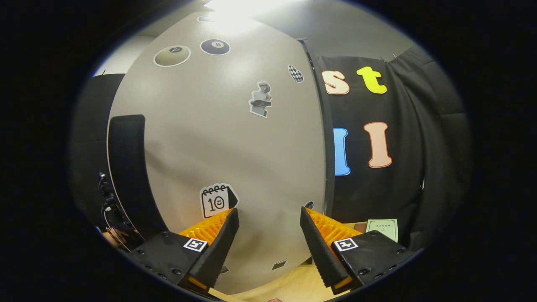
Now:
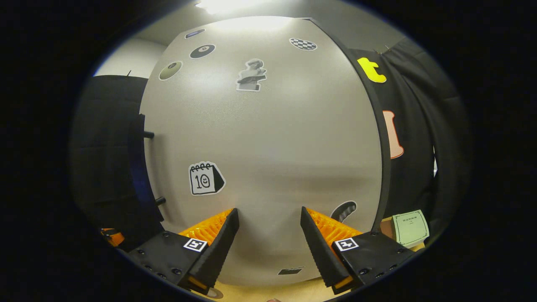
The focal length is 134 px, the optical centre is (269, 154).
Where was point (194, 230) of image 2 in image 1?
on the gripper
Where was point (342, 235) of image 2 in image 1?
on the gripper
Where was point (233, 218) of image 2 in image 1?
on the gripper
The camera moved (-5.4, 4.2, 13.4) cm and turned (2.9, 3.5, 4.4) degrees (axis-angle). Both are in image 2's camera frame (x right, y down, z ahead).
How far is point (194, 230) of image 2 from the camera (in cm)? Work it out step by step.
Match in image 1: it moves with the camera, so can't triangulate
Depth by eye ≈ 8.2 cm
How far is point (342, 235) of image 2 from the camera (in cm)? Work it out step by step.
Match in image 1: it moves with the camera, so can't triangulate
Depth by eye ≈ 7.5 cm
